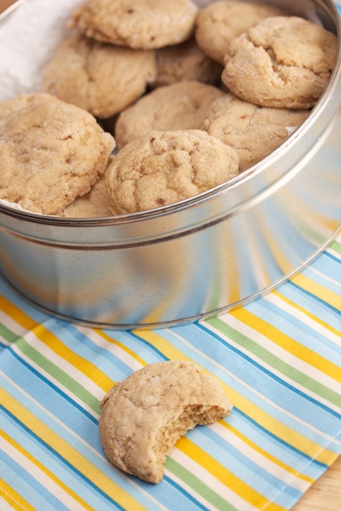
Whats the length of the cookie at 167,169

6.7 cm

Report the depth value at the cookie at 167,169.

51.4 cm

